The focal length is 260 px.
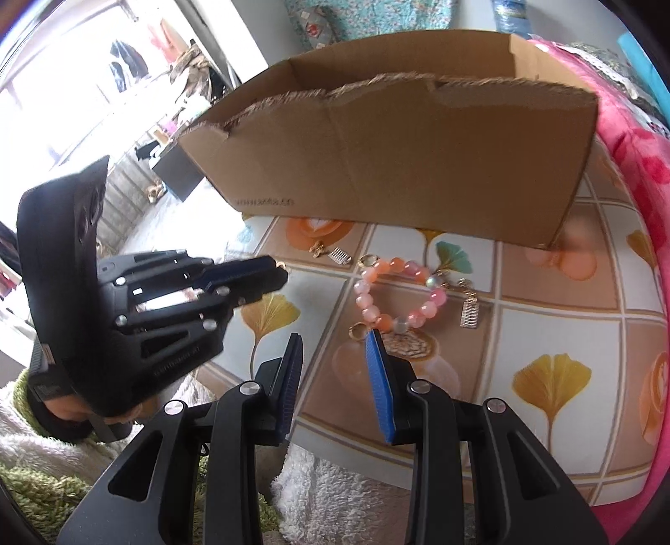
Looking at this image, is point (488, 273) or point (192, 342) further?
point (488, 273)

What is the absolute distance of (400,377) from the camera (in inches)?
3.34

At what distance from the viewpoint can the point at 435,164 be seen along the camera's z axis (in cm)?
12.4

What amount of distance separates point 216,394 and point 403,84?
0.729ft

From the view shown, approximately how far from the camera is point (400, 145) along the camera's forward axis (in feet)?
0.401

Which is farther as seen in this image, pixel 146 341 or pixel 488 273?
pixel 488 273

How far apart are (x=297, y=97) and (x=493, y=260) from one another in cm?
15.4

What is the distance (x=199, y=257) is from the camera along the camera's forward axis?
0.526 ft

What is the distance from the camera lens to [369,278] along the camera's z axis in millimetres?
165

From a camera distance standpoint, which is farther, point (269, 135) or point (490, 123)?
point (269, 135)

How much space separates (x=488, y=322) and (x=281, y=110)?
0.171 meters

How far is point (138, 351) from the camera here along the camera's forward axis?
0.085m

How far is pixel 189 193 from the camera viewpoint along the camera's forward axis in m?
1.353

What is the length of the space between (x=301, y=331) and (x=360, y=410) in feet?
0.213

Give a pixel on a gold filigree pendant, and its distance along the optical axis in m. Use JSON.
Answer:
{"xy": [470, 312], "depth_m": 0.134}

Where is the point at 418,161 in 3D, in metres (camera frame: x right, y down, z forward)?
(0.048, -0.064, 0.126)

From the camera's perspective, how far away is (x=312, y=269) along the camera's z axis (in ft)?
0.629

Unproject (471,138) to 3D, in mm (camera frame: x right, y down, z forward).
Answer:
(68, -67, 99)
